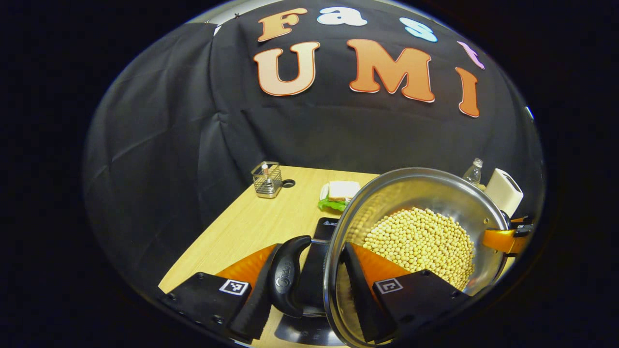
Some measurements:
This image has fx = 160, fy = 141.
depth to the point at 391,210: 17.7 cm.
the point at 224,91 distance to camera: 57.0 cm.
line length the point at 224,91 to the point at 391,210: 83.4 cm.
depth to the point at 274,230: 38.4 cm.
